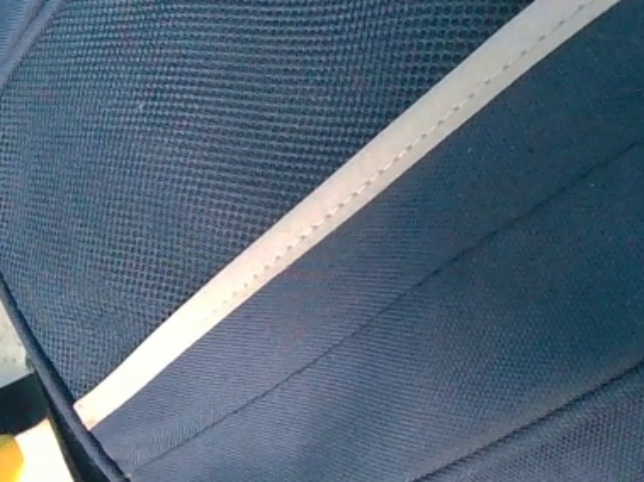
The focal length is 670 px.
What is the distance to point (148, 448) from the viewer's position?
0.617ft

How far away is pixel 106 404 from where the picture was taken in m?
0.190

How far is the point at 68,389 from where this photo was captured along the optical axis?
0.658ft

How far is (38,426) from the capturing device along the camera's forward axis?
30.8 centimetres

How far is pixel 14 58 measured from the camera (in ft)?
0.707

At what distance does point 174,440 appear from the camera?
7.17 inches

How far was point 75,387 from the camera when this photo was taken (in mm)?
199
